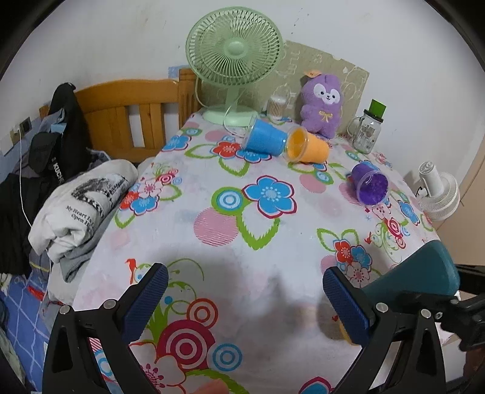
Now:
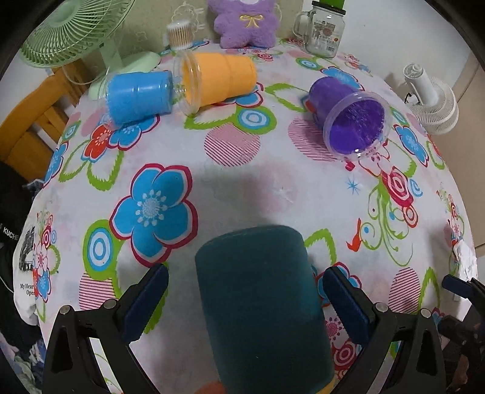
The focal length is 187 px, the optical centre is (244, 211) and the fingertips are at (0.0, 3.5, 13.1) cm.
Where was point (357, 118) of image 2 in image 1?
[374, 188]
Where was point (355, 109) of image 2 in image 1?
[374, 183]
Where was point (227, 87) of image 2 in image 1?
[314, 156]
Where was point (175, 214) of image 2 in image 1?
[285, 201]
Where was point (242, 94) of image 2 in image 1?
[317, 162]
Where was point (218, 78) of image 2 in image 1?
[313, 150]
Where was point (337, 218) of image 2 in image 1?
[359, 228]
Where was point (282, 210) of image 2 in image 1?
[334, 216]
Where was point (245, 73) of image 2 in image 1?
[324, 152]
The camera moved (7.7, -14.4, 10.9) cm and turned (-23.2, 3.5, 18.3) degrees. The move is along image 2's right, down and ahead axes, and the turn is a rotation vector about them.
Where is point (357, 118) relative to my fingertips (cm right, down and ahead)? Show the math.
In image 1: (374, 188)
Lens distortion: large, but it has little effect on this depth
Corrected for the turn = (374, 188) rotated by (23.2, -3.5, -18.3) degrees = (352, 59)
Parallax in y = 59 - 118 = -59 px
Pixels from centre = 59 - 211 = -152 px
Depth = (focal length * move down - pixels from centre * move ahead) / parallax = (187 * (-14.4) - (-152) * 10.9) / (-59) = (-2692.8 - (-1656.8)) / (-59) = -1036 / (-59) = 17.6 cm
Right of the camera ~ 13.8 cm
Down from the camera ~ -11.4 cm
From the fingertips = (right, down, depth) - fingertips = (13.8, -11.4, 17.6) - (0.0, 3.5, 13.1) = (13.8, -14.9, 4.5) cm
If I closed now, would that point be between the fingertips? no
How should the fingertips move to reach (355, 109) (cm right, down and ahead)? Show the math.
In image 1: (374, 183)
Lens distortion: large, but it has little effect on this depth
Corrected for the turn = (374, 183) rotated by (23.2, -3.5, -18.3) degrees = (352, 52)
Parallax in y = 52 - 109 = -57 px
Pixels from centre = 52 - 211 = -159 px
Depth = (focal length * move down - pixels from centre * move ahead) / parallax = (187 * (-14.4) - (-159) * 10.9) / (-57) = (-2692.8 - (-1733.1)) / (-57) = -959.7 / (-57) = 16.8 cm
Right of the camera ~ 13.1 cm
Down from the camera ~ -12.0 cm
From the fingertips = (right, down, depth) - fingertips = (13.1, -12.0, 16.8) - (0.0, 3.5, 13.1) = (13.1, -15.5, 3.7) cm
If I closed now, would that point be between the fingertips? no
